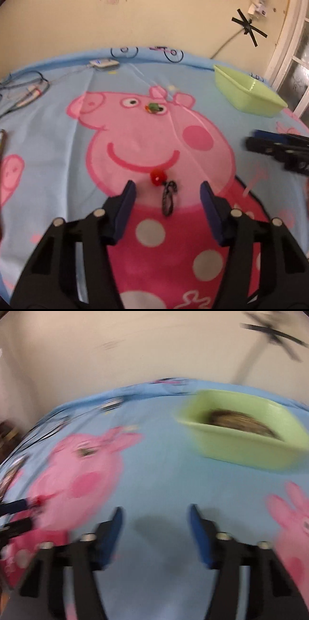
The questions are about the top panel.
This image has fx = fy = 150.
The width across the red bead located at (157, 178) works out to 1.5 centimetres.
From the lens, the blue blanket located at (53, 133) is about 14.3 centimetres away.
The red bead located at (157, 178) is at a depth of 12.7 centimetres.
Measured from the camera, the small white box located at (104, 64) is 30.5 centimetres away.
